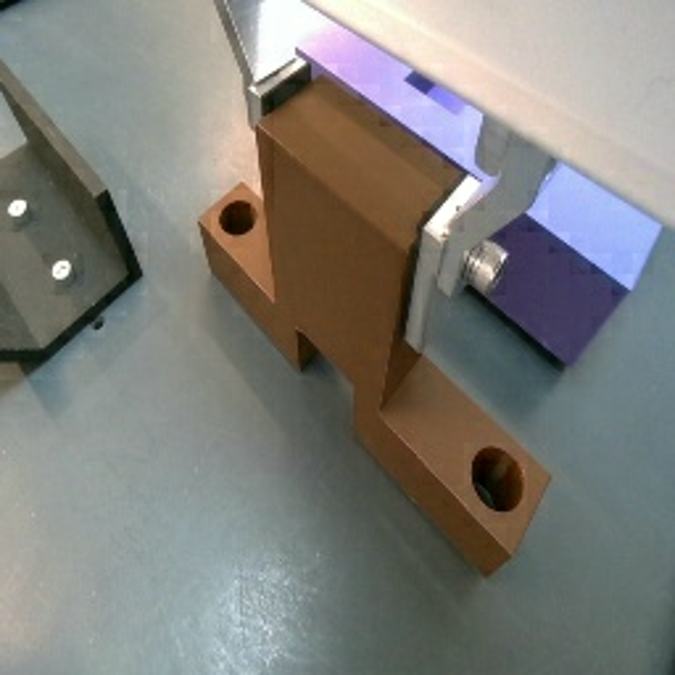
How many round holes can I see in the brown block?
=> There are two round holes in the brown block.
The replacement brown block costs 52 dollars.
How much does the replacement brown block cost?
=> 52 dollars
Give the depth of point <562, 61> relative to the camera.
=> 6.2 centimeters
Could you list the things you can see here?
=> I can see a brown block, a purple block, a dark bracket with screws, metal gripper jaws and a grey surface.
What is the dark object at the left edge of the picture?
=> A dark angled bracket
